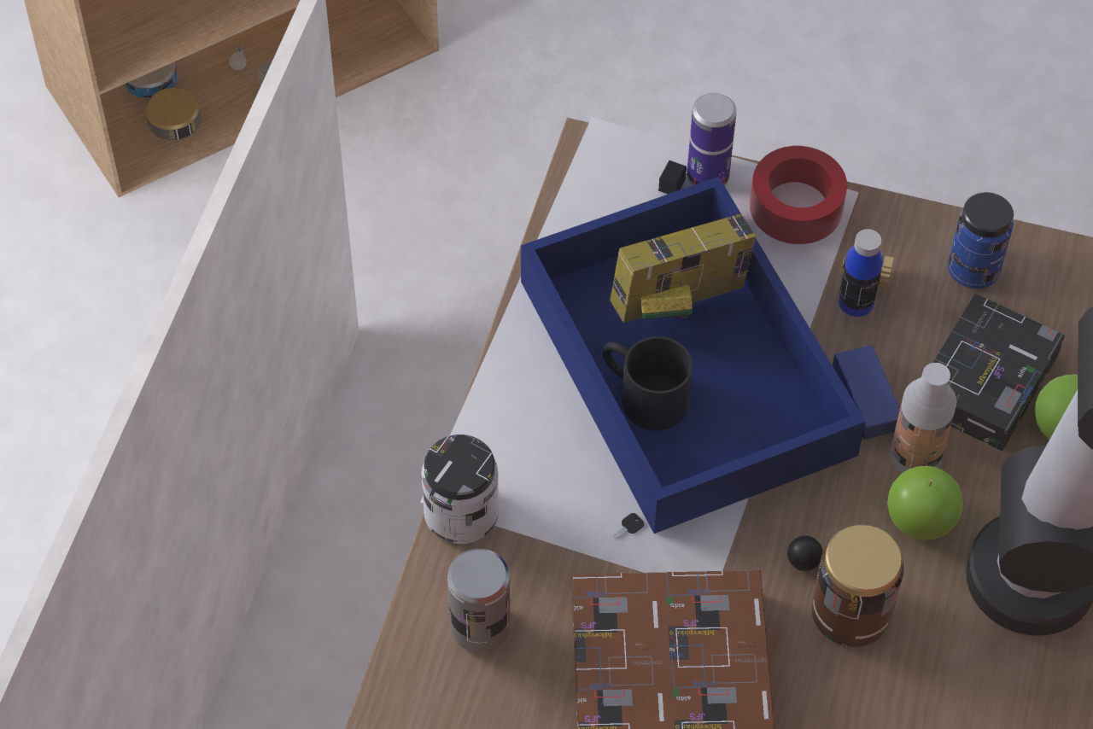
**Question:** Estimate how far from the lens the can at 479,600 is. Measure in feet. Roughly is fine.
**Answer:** approx. 8 ft

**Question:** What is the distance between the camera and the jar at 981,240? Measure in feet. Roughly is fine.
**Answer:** approx. 9 ft

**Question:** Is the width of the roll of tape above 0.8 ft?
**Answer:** nope

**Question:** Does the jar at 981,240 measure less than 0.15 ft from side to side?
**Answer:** nope

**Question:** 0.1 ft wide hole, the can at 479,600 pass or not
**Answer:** nope

